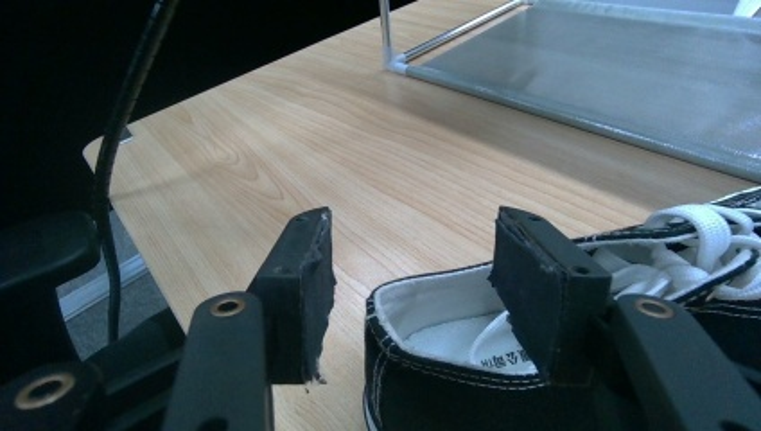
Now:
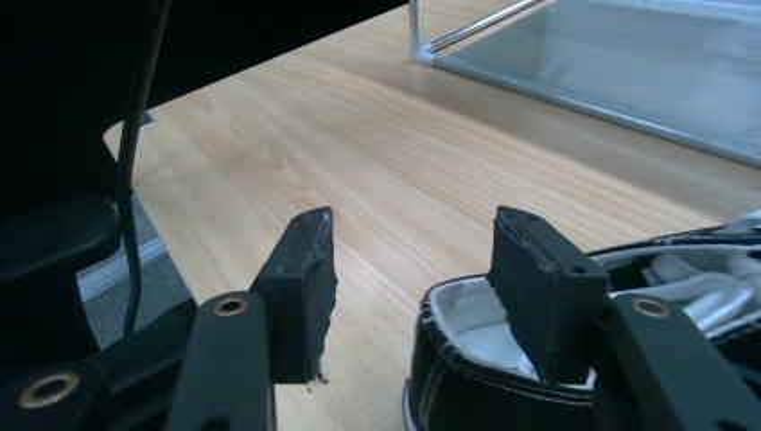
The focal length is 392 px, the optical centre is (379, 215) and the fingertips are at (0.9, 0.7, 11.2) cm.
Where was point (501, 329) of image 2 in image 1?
[458, 325]
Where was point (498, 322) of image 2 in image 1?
[456, 318]
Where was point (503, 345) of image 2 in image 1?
[459, 341]
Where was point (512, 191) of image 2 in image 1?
[477, 194]
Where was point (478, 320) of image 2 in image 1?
[434, 317]
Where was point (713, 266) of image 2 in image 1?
[640, 259]
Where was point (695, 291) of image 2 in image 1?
[624, 283]
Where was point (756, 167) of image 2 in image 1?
[707, 167]
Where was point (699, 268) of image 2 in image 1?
[629, 261]
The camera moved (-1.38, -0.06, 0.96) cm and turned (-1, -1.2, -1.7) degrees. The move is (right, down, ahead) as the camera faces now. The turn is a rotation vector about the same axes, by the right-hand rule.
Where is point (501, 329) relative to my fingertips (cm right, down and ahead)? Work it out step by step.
Match in image 1: (458, 325)
Lens distortion: small
Without the rotation = (458, 325) rotated by (1, 1.2, 1.7) degrees = (463, 321)
Parallax in x = 463 − 501 = -38 px
Pixels from centre = 463 − 379 = 84 px
Depth = (focal length × move right − pixels from centre × move ahead) / parallax = (392 × (-1.38) − 84 × 0.96) / (-38) = (-540.96 − 80.64) / (-38) = -621.6 / (-38) = 16.4 cm
Right of the camera = (x − centre x) × depth / focal length = (501 − 379) × 16.4 / 392 = 5.1 cm
Down from the camera = (y − centre y) × depth / focal length = (329 − 215) × 16.4 / 392 = 4.8 cm
Offset = (right, down, depth) − fingertips = (5.1, 4.8, 16.4) − (0.9, 0.7, 11.2) = (4.2, 4.1, 5.2) cm
Would closing now pinch that exact spot? no
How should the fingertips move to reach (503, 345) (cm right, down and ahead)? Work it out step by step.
Match in image 1: (459, 341)
Lens distortion: small
Without the rotation = (459, 341) rotated by (1, 1.2, 1.7) degrees = (463, 336)
Parallax in x = 463 − 503 = -40 px
Pixels from centre = 463 − 379 = 84 px
Depth = (focal length × move right − pixels from centre × move ahead) / parallax = (392 × (-1.38) − 84 × 0.96) / (-40) = (-540.96 − 80.64) / (-40) = -621.6 / (-40) = 15.5 cm
Right of the camera = (x − centre x) × depth / focal length = (503 − 379) × 15.5 / 392 = 4.9 cm
Down from the camera = (y − centre y) × depth / focal length = (345 − 215) × 15.5 / 392 = 5.1 cm
Offset = (right, down, depth) − fingertips = (4.9, 5.1, 15.5) − (0.9, 0.7, 11.2) = (4.0, 4.4, 4.3) cm
Would closing now pinch that exact spot? no
